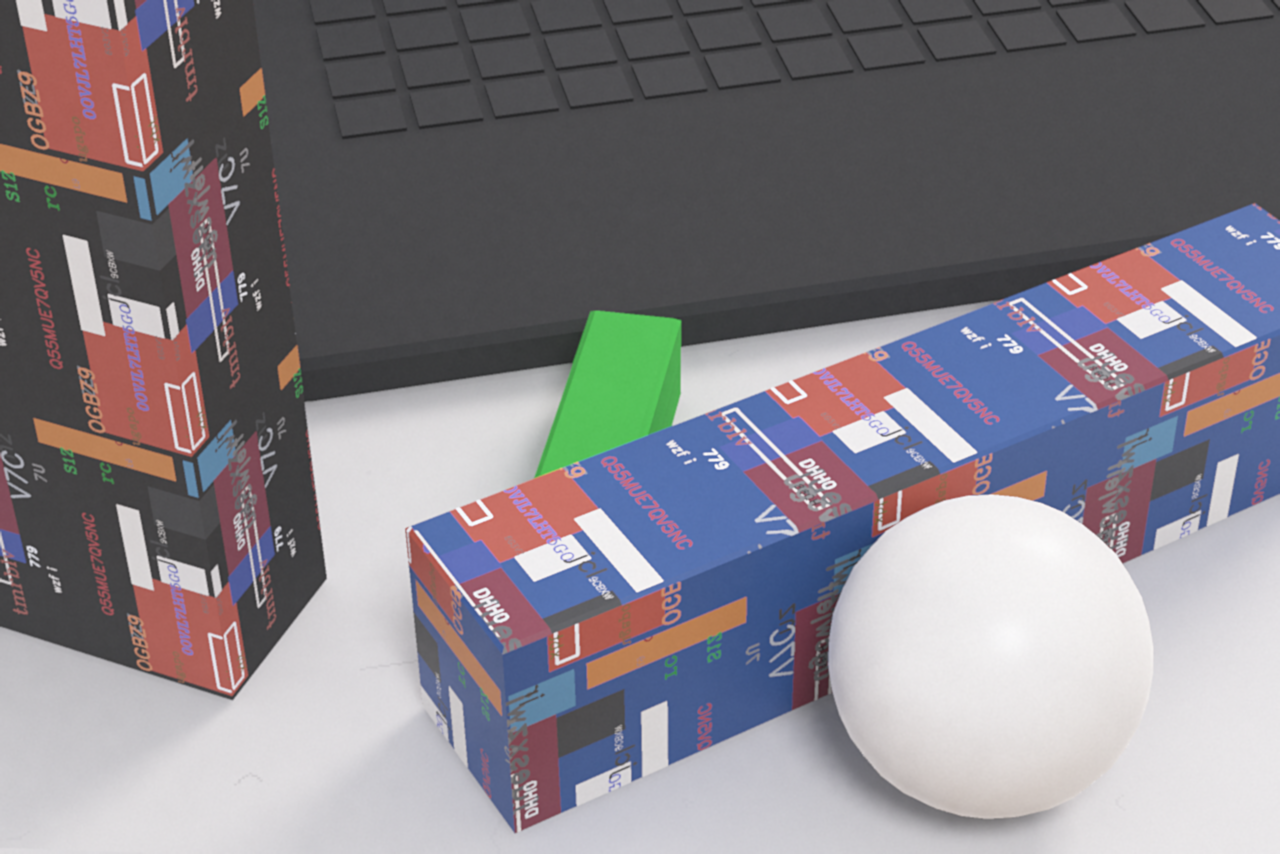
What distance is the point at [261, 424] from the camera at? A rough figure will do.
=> Approx. 45 centimetres.
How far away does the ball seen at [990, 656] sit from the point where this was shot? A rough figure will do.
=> Approx. 40 centimetres.
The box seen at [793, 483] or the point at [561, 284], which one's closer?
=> The box seen at [793, 483].
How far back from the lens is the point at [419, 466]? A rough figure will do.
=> Approx. 52 centimetres.
